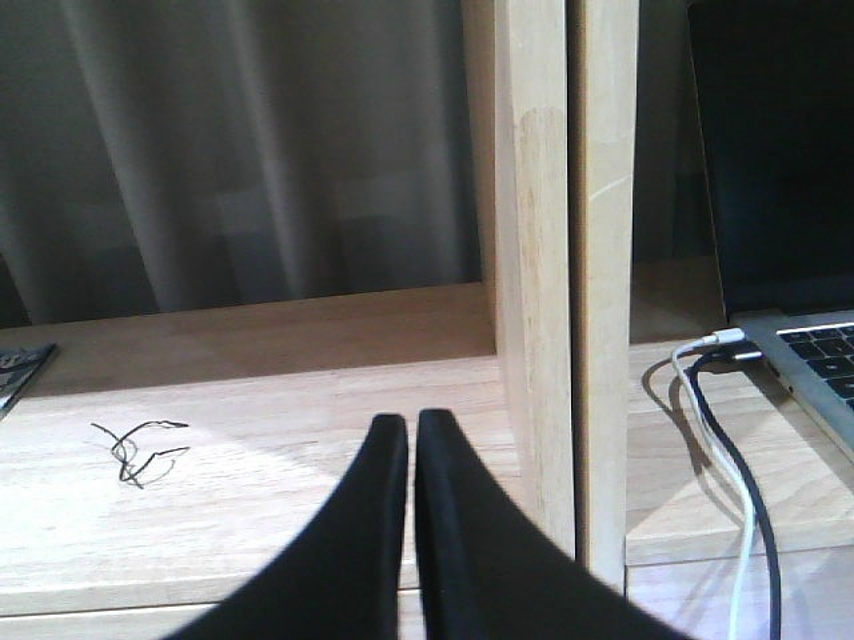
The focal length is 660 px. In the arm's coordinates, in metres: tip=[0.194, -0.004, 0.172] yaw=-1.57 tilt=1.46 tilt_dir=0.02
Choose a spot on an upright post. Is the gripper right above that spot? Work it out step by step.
Upright post: pixel (561, 268)
Going straight down, the gripper lands: below the image
Error right in the image: about 0.053 m
Error up in the image: about 0.125 m
Image right, in the arm's axes = (cos(yaw), sin(yaw)) = (cos(-1.57), sin(-1.57)) = (0.001, -1.000)
Image up, in the arm's axes = (-sin(yaw), cos(yaw)) = (1.000, 0.001)
Move = error right * image right + error up * image up = 0.053 * (0.001, -1.000) + 0.125 * (1.000, 0.001) = (0.125, -0.053) m
New position = tip + move = (0.194, -0.004) + (0.125, -0.053) = (0.319, -0.057) m
Distance to move = sqrt(0.125^2 + (-0.053)^2) = 0.136 m
Lined up (within 0.02 m)? 0.136 >= 0.02, so no
